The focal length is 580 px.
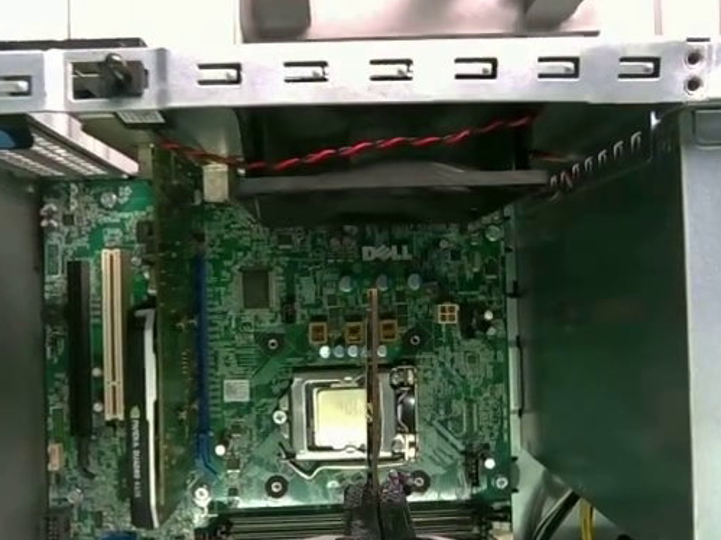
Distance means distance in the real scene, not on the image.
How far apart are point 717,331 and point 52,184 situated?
30.2 cm

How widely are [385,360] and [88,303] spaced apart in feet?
0.514

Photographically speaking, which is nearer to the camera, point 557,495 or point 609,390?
point 609,390

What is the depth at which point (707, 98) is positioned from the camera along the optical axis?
15.6 centimetres

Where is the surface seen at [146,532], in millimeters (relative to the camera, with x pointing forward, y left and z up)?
(290, 112, -137)

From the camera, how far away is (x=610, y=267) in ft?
0.696

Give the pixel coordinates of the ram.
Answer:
(373,364)

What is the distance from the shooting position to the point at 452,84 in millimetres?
150

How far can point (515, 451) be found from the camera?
0.315 metres

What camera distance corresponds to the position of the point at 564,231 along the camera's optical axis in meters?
0.253

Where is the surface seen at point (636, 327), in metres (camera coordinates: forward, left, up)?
(0.195, -0.093, -0.019)

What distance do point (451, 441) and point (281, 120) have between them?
207 millimetres

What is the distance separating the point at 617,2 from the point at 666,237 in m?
0.217

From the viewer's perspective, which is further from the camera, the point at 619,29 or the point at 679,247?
the point at 619,29

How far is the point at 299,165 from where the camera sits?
6.28 inches

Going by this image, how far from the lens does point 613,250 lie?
209mm

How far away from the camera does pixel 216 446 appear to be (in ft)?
0.957

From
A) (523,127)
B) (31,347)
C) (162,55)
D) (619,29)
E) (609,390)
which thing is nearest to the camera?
(162,55)
